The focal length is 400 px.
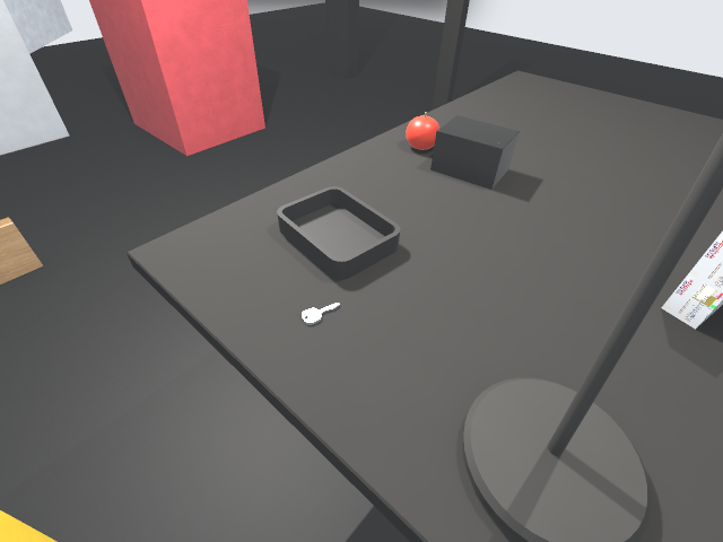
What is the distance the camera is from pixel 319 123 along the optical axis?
97.89 inches

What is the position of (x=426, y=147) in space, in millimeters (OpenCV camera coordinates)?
(122, -233, 747)

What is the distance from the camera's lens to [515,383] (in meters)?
0.373

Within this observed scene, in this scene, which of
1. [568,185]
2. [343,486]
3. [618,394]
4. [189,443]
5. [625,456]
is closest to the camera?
[625,456]

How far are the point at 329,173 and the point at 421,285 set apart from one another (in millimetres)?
305

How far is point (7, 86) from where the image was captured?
1.974m

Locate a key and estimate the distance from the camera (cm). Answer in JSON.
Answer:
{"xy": [316, 314], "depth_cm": 44.9}

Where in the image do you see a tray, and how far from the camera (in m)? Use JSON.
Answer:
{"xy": [338, 232], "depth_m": 0.564}

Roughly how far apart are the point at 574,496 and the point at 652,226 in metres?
0.471

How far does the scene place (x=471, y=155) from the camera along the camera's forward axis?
0.651 m

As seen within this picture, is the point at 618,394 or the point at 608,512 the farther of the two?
the point at 618,394

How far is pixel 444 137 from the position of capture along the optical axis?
660 millimetres

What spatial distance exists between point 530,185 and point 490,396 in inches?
17.51

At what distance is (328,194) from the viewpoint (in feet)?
1.972

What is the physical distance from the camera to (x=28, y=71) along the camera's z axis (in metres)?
2.008

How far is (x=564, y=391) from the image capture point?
368 millimetres

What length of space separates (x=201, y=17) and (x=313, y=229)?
6.029ft

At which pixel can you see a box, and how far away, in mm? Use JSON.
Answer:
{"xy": [473, 150], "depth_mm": 644}

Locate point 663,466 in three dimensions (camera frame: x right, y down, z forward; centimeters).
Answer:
(25.7, 16.7, 33.8)

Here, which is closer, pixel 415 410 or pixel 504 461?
pixel 504 461
